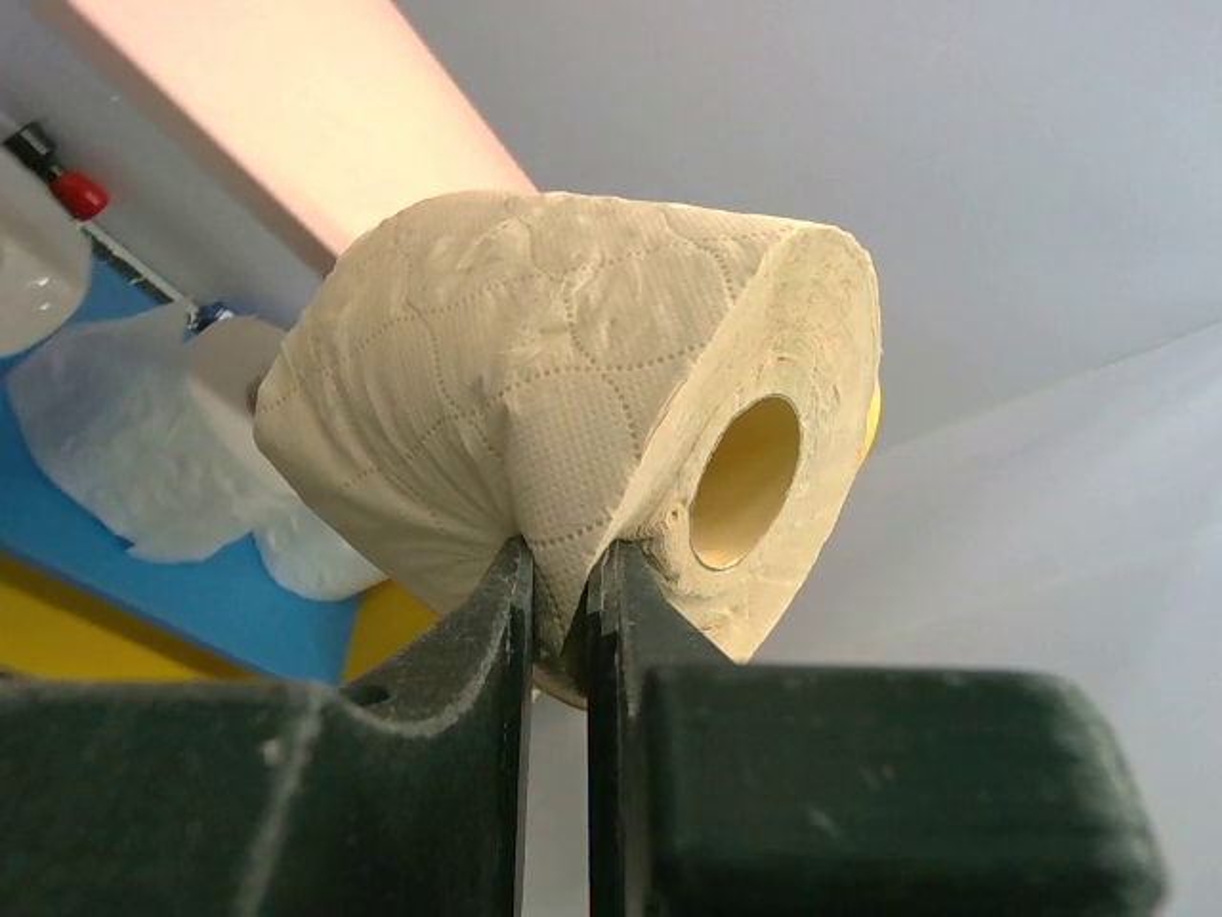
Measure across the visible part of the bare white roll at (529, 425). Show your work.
Physical span ≈ 15.5 cm
Opposite edges: (259, 391), (856, 467)
Span in pixels = √((856 − 259)² + (467 − 391)²) = 602 px
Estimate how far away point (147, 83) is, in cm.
21.8
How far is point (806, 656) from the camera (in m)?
0.758
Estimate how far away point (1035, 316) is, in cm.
74.5
